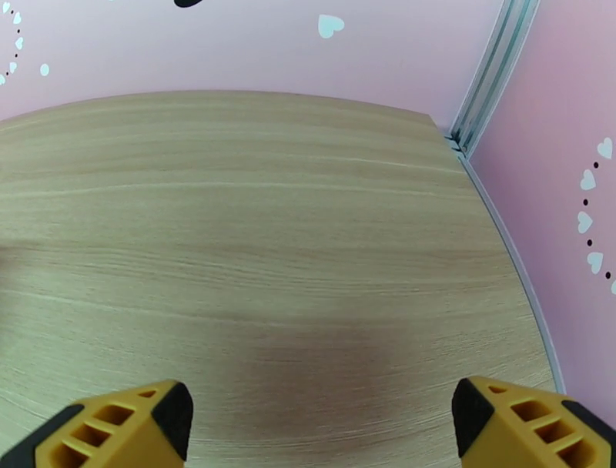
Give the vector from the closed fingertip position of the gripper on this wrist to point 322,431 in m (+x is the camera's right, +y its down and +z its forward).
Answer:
(0.000, 0.061, 0.075)

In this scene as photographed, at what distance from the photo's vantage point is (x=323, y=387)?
183 mm

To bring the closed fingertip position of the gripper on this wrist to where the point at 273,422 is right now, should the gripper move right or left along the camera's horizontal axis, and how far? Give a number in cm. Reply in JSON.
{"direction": "left", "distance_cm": 2.8}

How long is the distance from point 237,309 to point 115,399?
0.138 meters

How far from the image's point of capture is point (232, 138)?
12.61 inches

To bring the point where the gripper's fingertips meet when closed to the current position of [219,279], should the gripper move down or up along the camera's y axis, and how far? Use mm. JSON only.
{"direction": "up", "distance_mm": 23}

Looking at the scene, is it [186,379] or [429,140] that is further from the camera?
[429,140]

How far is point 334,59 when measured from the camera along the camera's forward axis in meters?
0.377

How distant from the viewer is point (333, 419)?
0.170 meters

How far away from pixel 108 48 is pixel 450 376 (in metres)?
0.536

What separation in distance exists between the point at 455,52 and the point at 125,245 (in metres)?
0.463

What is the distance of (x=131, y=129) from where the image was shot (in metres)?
0.310

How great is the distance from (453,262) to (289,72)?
0.312 meters

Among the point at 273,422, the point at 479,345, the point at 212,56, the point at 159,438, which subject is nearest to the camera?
the point at 159,438

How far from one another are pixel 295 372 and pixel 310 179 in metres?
0.177

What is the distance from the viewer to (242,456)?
0.482 feet

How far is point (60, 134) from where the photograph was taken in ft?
0.957

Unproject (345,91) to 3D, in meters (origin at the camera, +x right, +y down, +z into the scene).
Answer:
(0.036, -0.207, 0.415)

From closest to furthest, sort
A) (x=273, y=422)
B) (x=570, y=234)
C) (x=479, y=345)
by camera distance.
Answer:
(x=273, y=422) < (x=479, y=345) < (x=570, y=234)

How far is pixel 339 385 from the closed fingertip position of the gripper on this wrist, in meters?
0.104

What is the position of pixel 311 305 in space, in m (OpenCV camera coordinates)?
(-0.005, 0.043, 0.218)

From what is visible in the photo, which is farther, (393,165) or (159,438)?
(393,165)

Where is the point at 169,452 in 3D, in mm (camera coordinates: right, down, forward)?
(-44, 61, 70)

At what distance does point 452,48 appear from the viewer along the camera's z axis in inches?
14.33

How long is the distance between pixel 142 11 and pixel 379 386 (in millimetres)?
478

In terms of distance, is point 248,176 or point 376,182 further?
point 376,182

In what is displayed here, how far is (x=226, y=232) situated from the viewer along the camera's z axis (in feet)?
0.800
